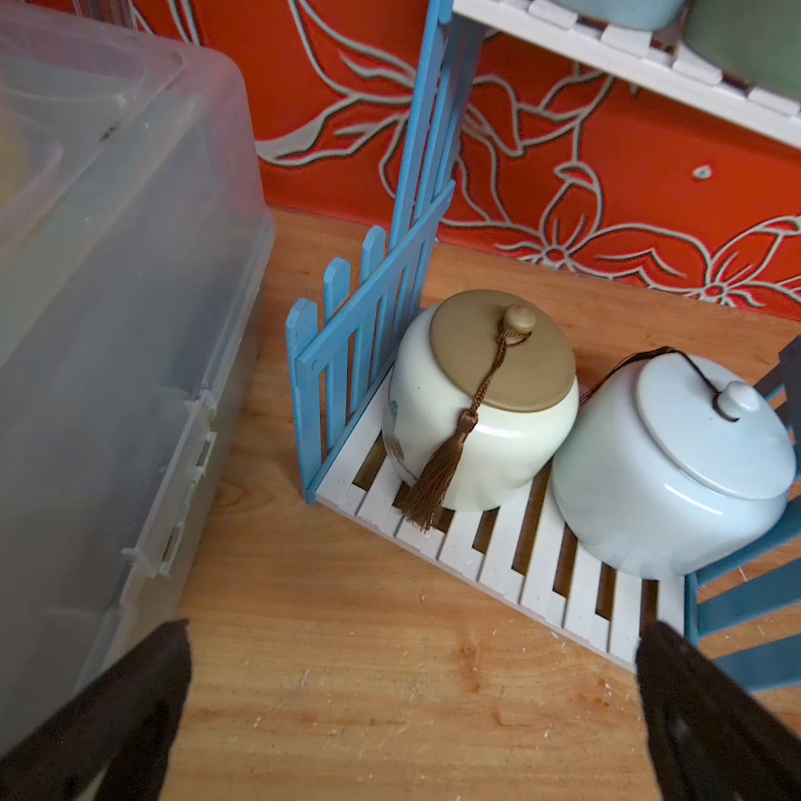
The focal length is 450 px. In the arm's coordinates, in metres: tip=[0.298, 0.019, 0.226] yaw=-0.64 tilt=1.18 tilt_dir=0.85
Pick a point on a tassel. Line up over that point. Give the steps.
Tassel: pixel (421, 504)
Going straight down, the gripper lands at: (335, 735)
Gap right in the image ~ 0.042 m
Gap up in the image ~ 0.114 m
Image right, in the arm's axes = (cos(yaw), sin(yaw)) = (cos(-0.64), sin(-0.64)) = (0.802, -0.597)
Image up, in the arm's axes = (-sin(yaw), cos(yaw)) = (0.597, 0.802)
Move = gap right * image right + gap up * image up = 0.042 * (0.802, -0.597) + 0.114 * (0.597, 0.802) = (0.102, 0.066) m
New position = tip + move = (0.298, 0.019) + (0.102, 0.066) = (0.400, 0.085) m
Distance to move = sqrt(0.102**2 + 0.066**2) = 0.121 m
Lined up before the move (within 0.02 m)? 0.121 >= 0.02, so no
